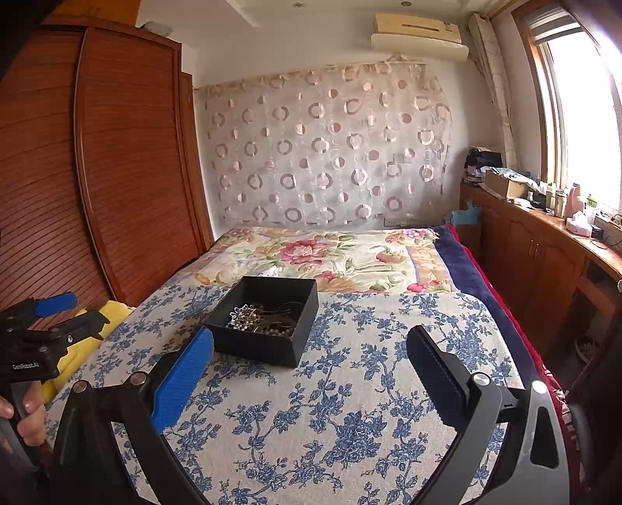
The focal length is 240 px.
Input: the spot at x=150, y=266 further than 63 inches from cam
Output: no
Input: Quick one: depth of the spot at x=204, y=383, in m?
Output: about 0.260 meters
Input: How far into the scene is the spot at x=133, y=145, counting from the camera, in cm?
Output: about 79.1 centimeters
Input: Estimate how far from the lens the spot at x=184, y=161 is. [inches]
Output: about 46.8 inches
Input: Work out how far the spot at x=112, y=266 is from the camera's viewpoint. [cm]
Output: about 75.0 centimeters
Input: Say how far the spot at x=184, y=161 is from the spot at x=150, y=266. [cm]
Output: about 65.1 centimeters
